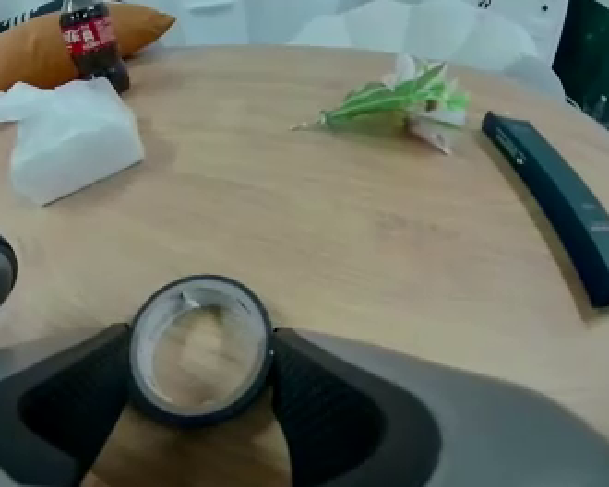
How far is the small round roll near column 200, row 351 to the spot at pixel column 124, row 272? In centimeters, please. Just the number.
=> 5.8
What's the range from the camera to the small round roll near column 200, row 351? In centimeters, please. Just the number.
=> 10.7
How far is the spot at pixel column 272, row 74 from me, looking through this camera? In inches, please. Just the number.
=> 11.3
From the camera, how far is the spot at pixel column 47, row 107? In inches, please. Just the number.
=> 4.6
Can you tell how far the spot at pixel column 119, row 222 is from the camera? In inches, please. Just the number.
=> 5.5
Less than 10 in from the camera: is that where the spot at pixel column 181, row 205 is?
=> yes
